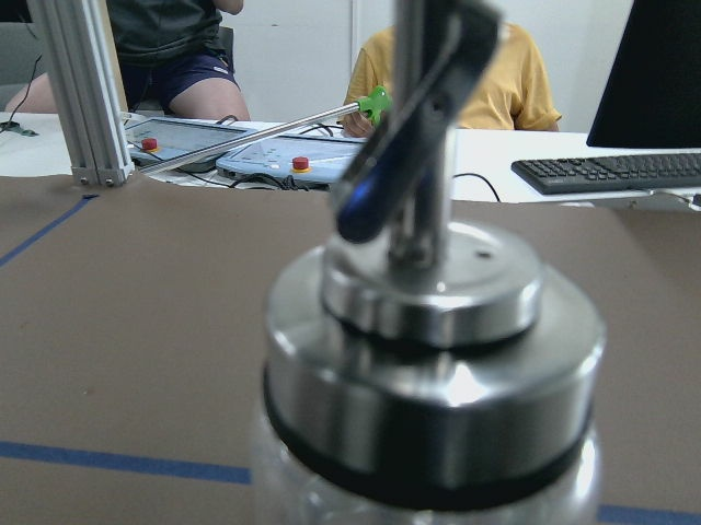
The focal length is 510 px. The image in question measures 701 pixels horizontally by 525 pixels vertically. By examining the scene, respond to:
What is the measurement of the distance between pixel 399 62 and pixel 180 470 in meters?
0.243

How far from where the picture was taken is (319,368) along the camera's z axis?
0.148 metres

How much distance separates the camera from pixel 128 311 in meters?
0.404

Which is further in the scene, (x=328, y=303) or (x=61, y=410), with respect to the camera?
(x=61, y=410)

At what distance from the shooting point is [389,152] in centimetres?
14.2

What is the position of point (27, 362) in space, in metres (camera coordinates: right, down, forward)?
(-0.225, 0.071, 0.350)

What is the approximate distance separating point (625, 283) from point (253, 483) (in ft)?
1.183

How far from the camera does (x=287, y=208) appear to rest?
22.81 inches

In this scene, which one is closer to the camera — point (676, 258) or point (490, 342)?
point (490, 342)

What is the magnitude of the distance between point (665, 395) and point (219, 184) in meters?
0.745

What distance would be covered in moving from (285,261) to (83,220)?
0.241 meters

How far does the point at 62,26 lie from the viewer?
0.526 m

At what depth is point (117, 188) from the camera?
61.2cm

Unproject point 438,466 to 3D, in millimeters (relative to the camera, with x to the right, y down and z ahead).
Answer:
(25, 59, 144)

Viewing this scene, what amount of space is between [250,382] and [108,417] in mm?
87

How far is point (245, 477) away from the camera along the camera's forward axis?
275 mm

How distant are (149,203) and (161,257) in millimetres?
135

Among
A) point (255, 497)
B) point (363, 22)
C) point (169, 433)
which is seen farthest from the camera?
point (363, 22)

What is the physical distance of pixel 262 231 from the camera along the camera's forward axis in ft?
1.737

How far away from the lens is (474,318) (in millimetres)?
146

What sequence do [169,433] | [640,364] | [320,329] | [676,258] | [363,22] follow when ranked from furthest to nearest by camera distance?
1. [363,22]
2. [676,258]
3. [640,364]
4. [169,433]
5. [320,329]

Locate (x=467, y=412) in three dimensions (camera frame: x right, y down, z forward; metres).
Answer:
(0.031, 0.042, 0.138)

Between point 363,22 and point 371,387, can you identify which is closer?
point 371,387
